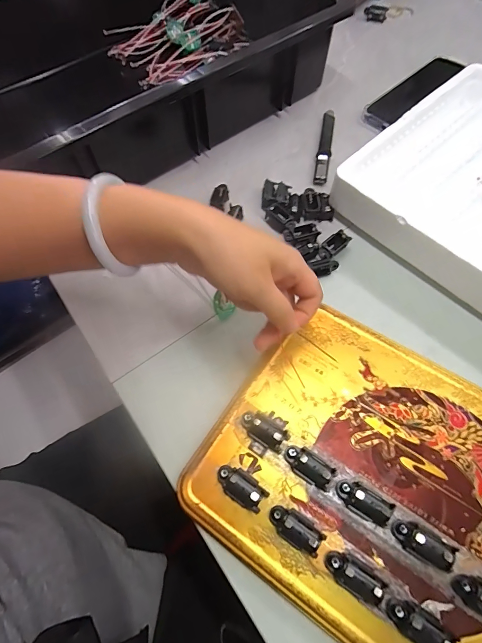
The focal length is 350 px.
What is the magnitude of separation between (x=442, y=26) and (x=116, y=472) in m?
0.779

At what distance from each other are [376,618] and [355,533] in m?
0.044

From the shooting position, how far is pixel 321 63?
1.412 ft

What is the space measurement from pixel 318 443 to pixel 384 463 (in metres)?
0.047

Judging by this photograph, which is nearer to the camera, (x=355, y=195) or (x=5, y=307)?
(x=355, y=195)

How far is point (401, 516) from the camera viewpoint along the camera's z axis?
22.6cm

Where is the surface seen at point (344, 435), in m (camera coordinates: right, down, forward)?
(0.075, 0.083, 0.251)

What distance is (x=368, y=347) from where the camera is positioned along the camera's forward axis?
0.933 feet

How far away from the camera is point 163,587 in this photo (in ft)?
1.194

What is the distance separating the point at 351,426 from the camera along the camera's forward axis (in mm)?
255

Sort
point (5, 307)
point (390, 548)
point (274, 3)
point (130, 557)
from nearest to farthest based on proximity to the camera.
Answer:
point (390, 548), point (130, 557), point (274, 3), point (5, 307)

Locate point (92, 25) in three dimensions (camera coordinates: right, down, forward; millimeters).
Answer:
(-206, -411, 482)

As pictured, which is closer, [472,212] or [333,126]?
[472,212]

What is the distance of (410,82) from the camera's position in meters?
0.450

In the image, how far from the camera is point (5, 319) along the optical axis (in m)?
0.879

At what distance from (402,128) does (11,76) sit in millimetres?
510

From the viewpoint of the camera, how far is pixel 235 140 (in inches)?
16.69

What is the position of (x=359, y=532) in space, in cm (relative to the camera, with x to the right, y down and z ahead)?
(7.7, 13.7, 22.4)

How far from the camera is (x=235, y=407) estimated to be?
0.866ft

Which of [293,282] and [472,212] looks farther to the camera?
[472,212]

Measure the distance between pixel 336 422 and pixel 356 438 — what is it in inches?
0.69

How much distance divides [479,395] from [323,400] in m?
0.118

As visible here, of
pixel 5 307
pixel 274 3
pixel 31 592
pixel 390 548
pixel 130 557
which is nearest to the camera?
pixel 390 548
